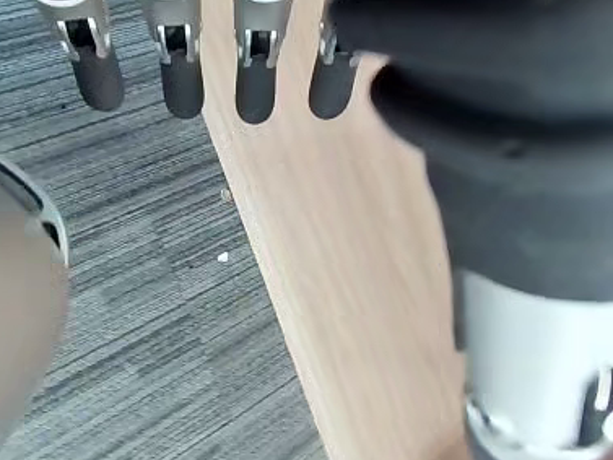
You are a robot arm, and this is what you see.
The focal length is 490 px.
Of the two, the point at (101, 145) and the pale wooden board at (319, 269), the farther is the pale wooden board at (319, 269).
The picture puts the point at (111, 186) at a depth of 22.9in.
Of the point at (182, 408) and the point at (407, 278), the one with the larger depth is the point at (407, 278).
